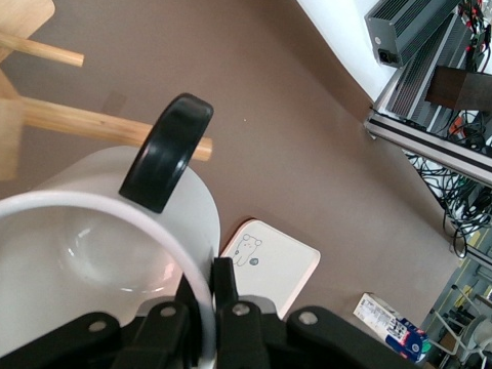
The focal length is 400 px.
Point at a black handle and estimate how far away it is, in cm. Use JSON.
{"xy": [167, 152], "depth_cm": 13.9}
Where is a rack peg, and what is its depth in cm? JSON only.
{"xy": [101, 125], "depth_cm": 19.7}
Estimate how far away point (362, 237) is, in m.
1.041
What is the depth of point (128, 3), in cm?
46.0
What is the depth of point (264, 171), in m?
0.712
